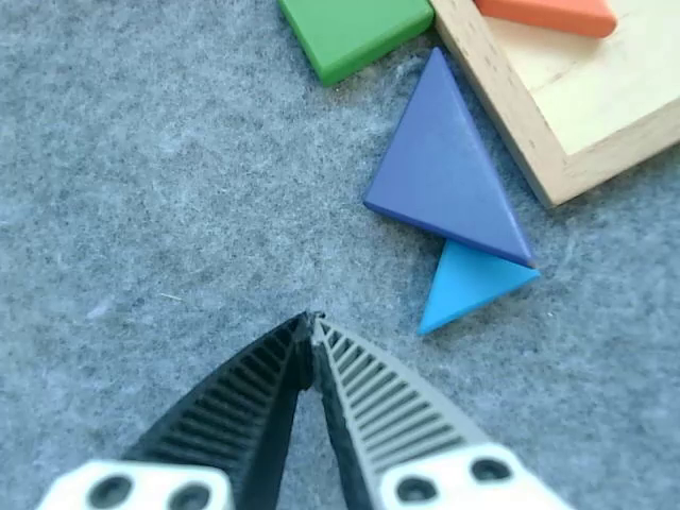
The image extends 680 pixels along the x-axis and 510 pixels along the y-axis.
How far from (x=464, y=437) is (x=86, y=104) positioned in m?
0.148

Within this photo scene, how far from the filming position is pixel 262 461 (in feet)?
0.284

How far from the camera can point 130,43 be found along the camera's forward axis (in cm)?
15.4

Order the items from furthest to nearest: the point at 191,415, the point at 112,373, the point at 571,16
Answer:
the point at 112,373 → the point at 571,16 → the point at 191,415

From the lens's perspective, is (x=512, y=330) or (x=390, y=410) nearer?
(x=390, y=410)

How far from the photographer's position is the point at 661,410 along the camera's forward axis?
12.0 cm

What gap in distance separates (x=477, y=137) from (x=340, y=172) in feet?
0.129

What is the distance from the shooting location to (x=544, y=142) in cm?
12.2

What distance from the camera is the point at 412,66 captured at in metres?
0.138

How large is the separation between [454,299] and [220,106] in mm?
90

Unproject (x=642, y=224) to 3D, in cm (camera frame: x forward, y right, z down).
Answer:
(12.6, 7.9, -0.8)

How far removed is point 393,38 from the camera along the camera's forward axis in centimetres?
13.2

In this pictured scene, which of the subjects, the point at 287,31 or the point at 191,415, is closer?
the point at 191,415

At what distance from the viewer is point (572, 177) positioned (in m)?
0.120

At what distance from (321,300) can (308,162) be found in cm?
4.1

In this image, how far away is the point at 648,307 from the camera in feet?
0.405

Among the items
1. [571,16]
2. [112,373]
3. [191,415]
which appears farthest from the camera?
[112,373]

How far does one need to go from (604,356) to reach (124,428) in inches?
5.31

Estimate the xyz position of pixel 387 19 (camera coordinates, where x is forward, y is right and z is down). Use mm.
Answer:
(131, 13, -64)

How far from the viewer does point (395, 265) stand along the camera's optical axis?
0.134m

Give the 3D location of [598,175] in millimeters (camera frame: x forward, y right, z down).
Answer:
(119, 64, -20)

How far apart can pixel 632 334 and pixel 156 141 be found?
14.5 centimetres

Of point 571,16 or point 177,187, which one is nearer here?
point 571,16
